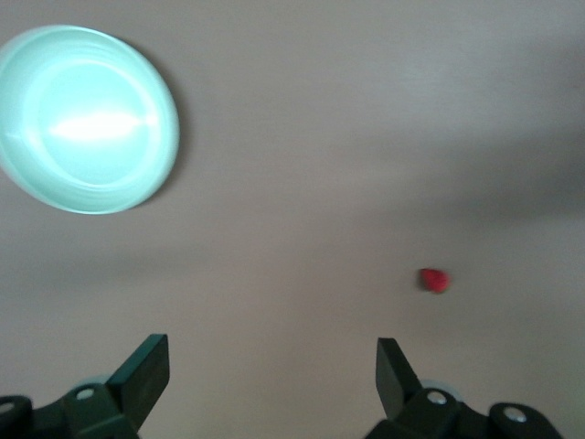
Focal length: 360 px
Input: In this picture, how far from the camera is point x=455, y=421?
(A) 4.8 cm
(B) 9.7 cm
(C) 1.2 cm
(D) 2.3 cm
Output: B
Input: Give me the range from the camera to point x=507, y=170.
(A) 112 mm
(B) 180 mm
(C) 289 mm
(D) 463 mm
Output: D
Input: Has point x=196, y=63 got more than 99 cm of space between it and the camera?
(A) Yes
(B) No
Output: B
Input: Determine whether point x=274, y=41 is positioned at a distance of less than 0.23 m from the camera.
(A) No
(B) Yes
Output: A
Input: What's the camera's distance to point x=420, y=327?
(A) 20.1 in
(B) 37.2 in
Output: A
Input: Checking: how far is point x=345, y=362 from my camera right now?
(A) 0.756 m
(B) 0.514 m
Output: B
